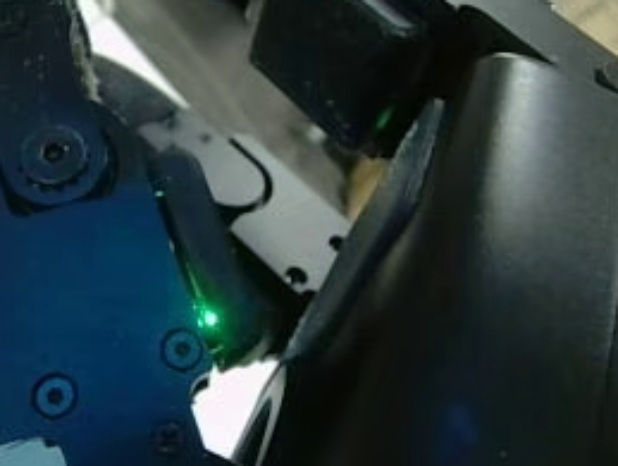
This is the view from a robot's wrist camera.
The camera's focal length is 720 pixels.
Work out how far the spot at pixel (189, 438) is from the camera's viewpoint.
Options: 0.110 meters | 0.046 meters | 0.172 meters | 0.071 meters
0.071 meters
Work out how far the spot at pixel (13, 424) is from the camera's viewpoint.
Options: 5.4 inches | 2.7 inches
2.7 inches
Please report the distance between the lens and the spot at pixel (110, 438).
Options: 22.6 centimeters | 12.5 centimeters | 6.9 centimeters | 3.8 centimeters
6.9 centimeters
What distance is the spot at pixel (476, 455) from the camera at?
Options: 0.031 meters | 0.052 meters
0.052 meters
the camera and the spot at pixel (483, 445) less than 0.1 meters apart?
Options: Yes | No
Yes
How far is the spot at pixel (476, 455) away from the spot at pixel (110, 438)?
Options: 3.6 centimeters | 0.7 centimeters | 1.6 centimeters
3.6 centimeters
